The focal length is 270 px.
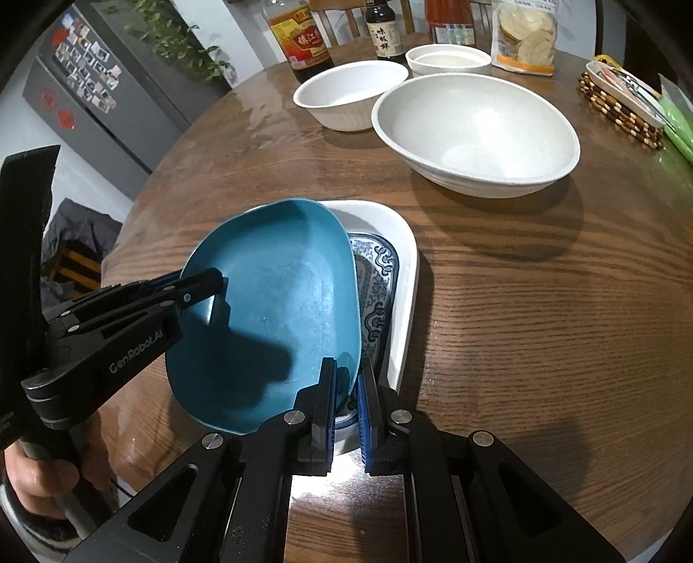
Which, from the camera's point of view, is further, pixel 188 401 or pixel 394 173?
pixel 394 173

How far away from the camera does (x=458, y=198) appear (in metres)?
0.17

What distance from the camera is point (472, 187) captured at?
12.0 centimetres

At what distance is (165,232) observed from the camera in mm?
278

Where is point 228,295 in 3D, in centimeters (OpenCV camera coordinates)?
(-7.8, 0.0, 16.8)

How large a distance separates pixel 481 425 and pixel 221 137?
46.9 cm

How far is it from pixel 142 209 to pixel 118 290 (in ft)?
1.04

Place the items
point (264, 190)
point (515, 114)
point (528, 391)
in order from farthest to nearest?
1. point (264, 190)
2. point (515, 114)
3. point (528, 391)

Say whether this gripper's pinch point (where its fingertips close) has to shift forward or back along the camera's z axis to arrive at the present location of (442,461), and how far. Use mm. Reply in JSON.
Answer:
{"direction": "back", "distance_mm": 72}

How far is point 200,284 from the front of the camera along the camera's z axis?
0.484 ft

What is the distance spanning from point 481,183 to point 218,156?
345mm

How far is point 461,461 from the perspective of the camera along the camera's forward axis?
0.06 metres

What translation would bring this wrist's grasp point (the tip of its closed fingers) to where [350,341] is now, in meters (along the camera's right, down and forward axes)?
(0.002, -0.014, 0.002)

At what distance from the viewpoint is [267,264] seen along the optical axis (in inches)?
6.60

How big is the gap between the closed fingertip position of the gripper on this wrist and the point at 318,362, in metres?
0.02

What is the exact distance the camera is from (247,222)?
16.9 centimetres

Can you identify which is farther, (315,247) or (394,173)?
(394,173)

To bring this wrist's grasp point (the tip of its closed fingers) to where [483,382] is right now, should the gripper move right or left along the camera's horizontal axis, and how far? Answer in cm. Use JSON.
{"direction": "right", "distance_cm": 7.6}

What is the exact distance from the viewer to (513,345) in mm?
128

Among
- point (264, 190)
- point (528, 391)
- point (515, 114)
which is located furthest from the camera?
point (264, 190)

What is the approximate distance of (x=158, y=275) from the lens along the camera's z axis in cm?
25.0

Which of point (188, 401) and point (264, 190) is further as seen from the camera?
point (264, 190)

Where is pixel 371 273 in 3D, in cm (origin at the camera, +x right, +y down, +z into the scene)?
(1.7, -1.3, 15.8)

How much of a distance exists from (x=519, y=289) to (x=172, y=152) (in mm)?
608

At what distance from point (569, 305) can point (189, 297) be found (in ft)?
0.76

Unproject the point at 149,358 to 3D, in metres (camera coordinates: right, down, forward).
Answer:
(-0.078, 0.025, 0.084)

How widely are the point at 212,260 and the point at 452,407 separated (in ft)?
0.59
